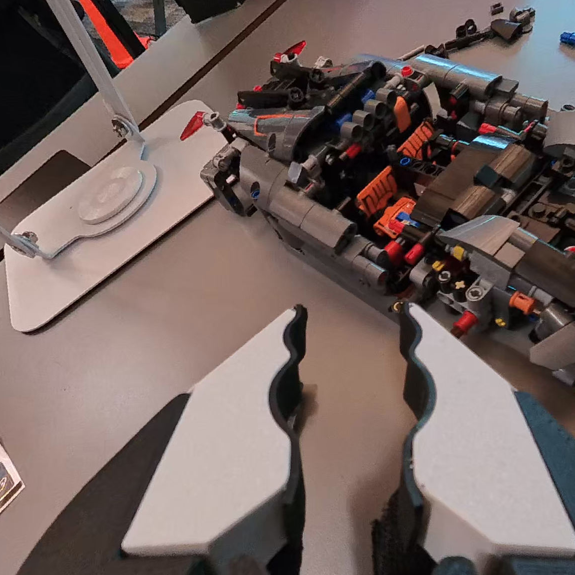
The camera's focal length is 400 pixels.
Input: Where along the depth axis is the lego car at pixel (486, 203), counting from the camera? Measure in centimetres.
Output: 15.7 centimetres
Input: How far is pixel (433, 193) from where the picture was taken? Measure in centimetres.
Output: 17.2 centimetres
Input: what's the real distance pixel (502, 561) to the lego car at pixel (486, 203)
Measure in centimetres.
Output: 13.9 centimetres
Input: Tell me the distance from the camera to pixel (570, 374). Measure in centimetres.
Output: 13.1 centimetres
Input: Give the depth of pixel (502, 561) relative to the camera. Measure in centimetres.
Output: 5.1 centimetres
